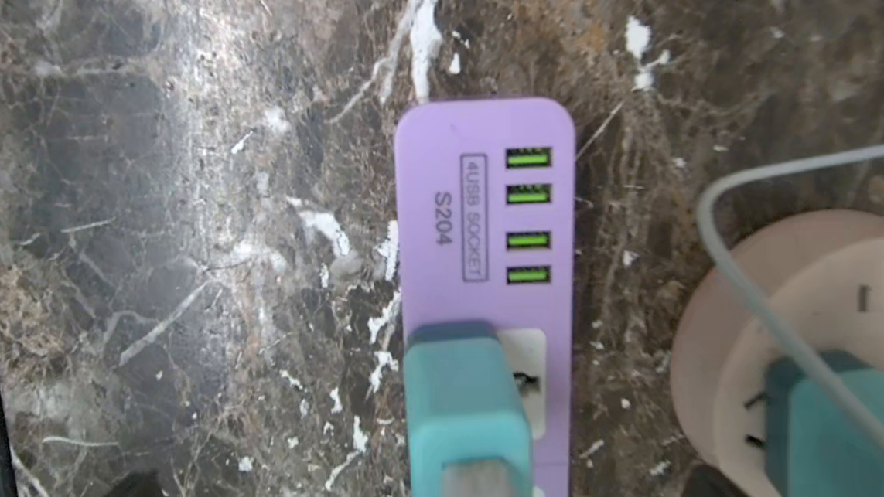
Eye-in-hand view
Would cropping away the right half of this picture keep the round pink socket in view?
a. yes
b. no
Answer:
b
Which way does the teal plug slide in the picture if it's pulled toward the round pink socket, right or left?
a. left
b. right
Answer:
b
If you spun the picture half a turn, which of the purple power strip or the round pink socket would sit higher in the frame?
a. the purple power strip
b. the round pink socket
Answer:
b
